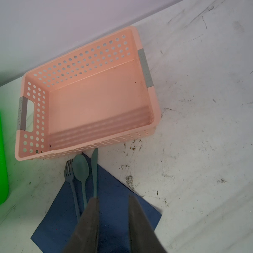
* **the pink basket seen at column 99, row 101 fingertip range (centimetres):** 28.2
